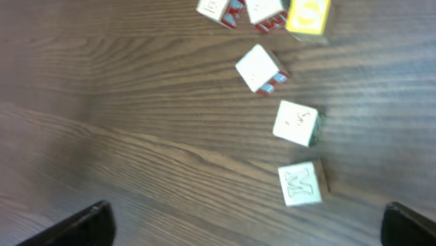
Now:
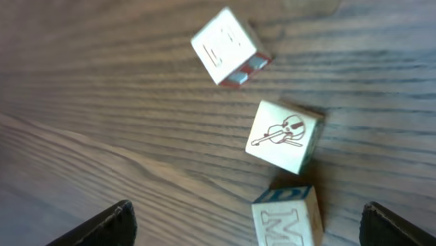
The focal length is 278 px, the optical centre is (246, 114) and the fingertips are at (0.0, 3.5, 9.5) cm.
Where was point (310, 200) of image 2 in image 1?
[317, 164]
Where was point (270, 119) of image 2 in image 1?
[288, 112]
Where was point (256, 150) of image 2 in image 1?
[280, 132]
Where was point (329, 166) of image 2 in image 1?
[330, 144]
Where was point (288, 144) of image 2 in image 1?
[300, 126]
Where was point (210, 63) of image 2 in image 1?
[248, 79]
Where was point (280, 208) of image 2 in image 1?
[296, 168]
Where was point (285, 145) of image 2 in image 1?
[298, 127]
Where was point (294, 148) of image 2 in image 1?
[304, 128]
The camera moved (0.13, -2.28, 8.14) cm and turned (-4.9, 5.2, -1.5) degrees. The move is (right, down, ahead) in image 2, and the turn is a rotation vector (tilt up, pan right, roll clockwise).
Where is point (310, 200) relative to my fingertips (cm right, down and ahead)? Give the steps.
Same point in image 1: (317, 164)
Lens distortion: small
With the camera's turn undone = (317, 164) rotated by (4.9, -5.2, 1.5) degrees = (289, 141)
Shift in y = 141 − 200 = -59 px
Pixels from centre = 141 − 114 = 27 px
Depth = (focal length × move down − pixels from centre × move ahead) ÷ shift = (278 × (-2.28) − 27 × 8.14) ÷ (-59) = (-633.84 − 219.78) ÷ (-59) = -853.62 ÷ (-59) = 14.5 cm
Right of the camera = (x − centre x) × depth ÷ focal length = (310 − 246) × 14.5 ÷ 278 = 3.3 cm
Down from the camera = (y − centre y) × depth ÷ focal length = (200 − 114) × 14.5 ÷ 278 = 4.5 cm
From the fingertips = (right, down, depth) − fingertips = (3.3, 4.5, 14.5) − (0.0, 3.5, 9.5) = (3.3, 1.0, 5.0) cm
Is that point where the fingertips would close? no
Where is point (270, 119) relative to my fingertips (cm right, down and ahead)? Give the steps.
Same point in image 1: (288, 112)
Lens distortion: small
With the camera's turn undone = (288, 112) rotated by (4.9, -5.2, 1.5) degrees = (263, 89)
Shift in y = 89 − 119 = -30 px
Pixels from centre = 89 − 114 = -25 px
Depth = (focal length × move down − pixels from centre × move ahead) ÷ shift = (278 × (-2.28) − (-25) × 8.14) ÷ (-30) = (-633.84 − (-203.5)) ÷ (-30) = -430.34 ÷ (-30) = 14.3 cm
Right of the camera = (x − centre x) × depth ÷ focal length = (270 − 246) × 14.3 ÷ 278 = 1.2 cm
Down from the camera = (y − centre y) × depth ÷ focal length = (119 − 114) × 14.3 ÷ 278 = 0.3 cm
From the fingertips = (right, down, depth) − fingertips = (1.2, 0.3, 14.3) − (0.0, 3.5, 9.5) = (1.2, -3.2, 4.8) cm
Is that point where the fingertips would close? no
